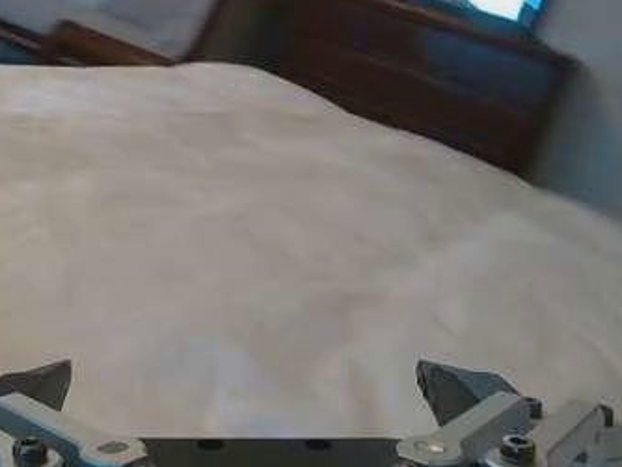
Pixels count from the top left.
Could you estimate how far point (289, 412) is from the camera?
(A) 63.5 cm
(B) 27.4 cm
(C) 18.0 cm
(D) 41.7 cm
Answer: (D) 41.7 cm
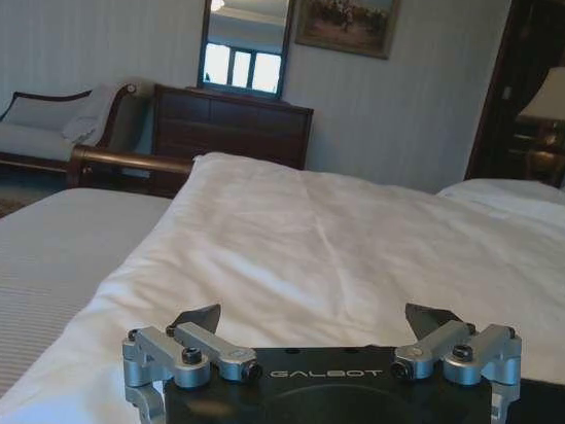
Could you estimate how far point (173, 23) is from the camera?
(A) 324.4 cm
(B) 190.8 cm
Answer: (A) 324.4 cm
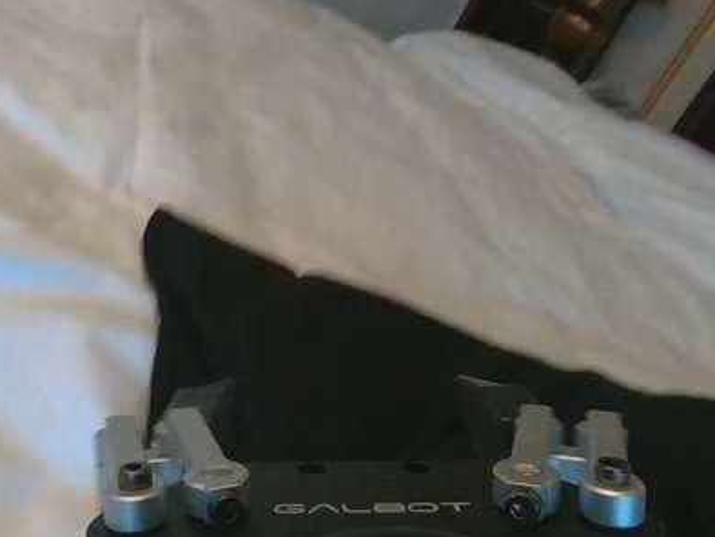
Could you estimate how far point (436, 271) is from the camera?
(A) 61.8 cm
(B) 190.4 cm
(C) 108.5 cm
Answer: (A) 61.8 cm
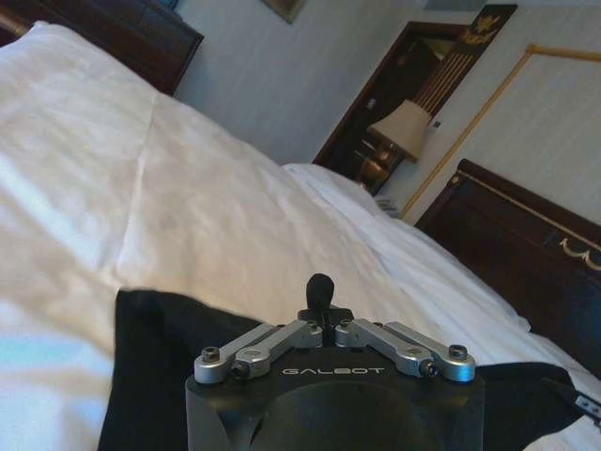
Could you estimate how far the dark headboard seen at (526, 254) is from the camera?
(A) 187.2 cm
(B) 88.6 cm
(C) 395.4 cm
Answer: (A) 187.2 cm
